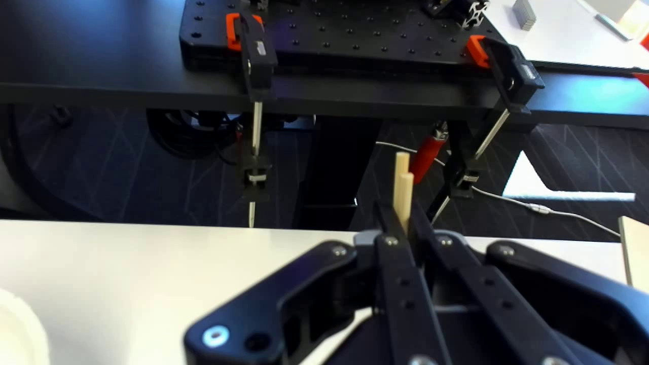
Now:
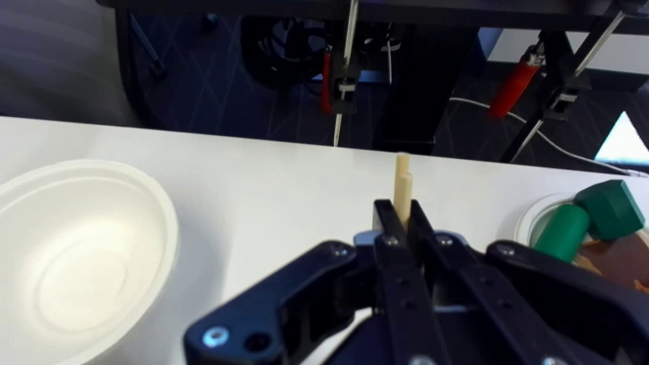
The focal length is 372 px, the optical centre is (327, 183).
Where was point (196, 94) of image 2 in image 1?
[109, 142]
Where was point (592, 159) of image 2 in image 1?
[501, 195]
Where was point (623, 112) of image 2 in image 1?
[522, 151]
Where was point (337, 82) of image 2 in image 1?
[246, 172]
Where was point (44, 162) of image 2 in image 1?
out of view
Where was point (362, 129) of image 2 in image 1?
[290, 175]
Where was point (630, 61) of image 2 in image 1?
hidden
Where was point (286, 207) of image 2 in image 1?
[195, 307]
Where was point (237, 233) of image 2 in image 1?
[135, 348]
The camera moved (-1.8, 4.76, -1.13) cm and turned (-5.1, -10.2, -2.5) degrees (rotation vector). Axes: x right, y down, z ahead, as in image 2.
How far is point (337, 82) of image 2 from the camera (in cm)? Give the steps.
Same point in image 1: (246, 172)
Lens distortion: small
With the camera's turn undone = (246, 172) rotated by (5.1, 10.2, 2.5) degrees = (314, 137)
Shift in y = 137 − 82 = 55 px
Pixels from centre = 137 − 183 = -46 px
Depth = (focal length × move down − pixels from centre × move ahead) / shift = (372 × 4.76 − (-46) × (-1.13)) / 55 = (1770.72 − 51.98) / 55 = 1718.74 / 55 = 31.2 cm
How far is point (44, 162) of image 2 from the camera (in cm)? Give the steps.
Same point in image 1: out of view, so can't triangulate
Depth by eye ≈ 34.7 cm
